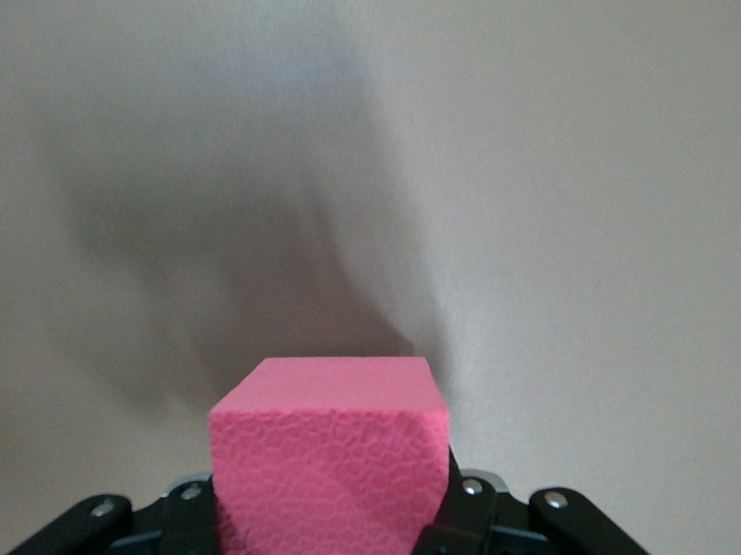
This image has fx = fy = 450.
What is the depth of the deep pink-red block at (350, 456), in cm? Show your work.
Actual size ≈ 5.6 cm
Edge pixels: (212, 456), (447, 456)
Size in pixels = 447 - 212 = 235 px
Distance from the camera = focal length · actual size / size in pixels = 450 · 5.6 / 235 = 10.7 cm
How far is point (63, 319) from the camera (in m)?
0.164
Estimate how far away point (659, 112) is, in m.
0.179
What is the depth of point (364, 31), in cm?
16.8
